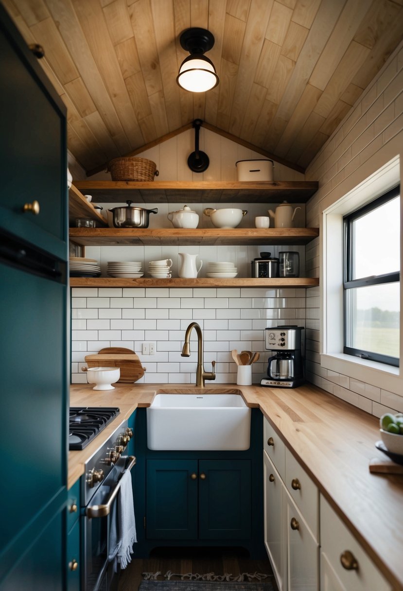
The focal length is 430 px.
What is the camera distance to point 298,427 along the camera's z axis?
184 cm

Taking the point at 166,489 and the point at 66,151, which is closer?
the point at 66,151

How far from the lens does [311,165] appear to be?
9.75 ft

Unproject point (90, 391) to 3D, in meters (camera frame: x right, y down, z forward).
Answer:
(-0.72, 0.62, 2.74)

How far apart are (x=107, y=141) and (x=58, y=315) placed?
1.96 meters

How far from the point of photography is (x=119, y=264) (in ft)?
9.45

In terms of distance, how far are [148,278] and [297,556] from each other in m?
1.83

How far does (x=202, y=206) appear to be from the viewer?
10.4 ft

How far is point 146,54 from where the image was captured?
2246 mm

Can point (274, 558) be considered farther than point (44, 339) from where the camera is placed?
Yes

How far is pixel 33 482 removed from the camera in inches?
41.5

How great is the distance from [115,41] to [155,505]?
97.6 inches

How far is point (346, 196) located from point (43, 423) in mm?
1900

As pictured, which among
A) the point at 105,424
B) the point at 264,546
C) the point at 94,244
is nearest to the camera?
the point at 105,424

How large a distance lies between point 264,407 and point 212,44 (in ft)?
6.35

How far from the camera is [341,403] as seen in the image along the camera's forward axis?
2.28m

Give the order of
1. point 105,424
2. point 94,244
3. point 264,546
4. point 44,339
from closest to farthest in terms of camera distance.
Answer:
point 44,339 → point 105,424 → point 264,546 → point 94,244

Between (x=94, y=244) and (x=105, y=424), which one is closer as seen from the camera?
(x=105, y=424)

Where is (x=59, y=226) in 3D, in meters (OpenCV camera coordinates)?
(-0.43, -0.21, 1.29)

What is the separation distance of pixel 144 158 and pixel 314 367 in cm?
184

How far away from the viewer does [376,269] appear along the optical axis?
2.20 metres

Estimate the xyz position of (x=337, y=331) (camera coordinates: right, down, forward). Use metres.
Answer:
(0.85, 0.22, 2.66)

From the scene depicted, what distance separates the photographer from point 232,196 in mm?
3000
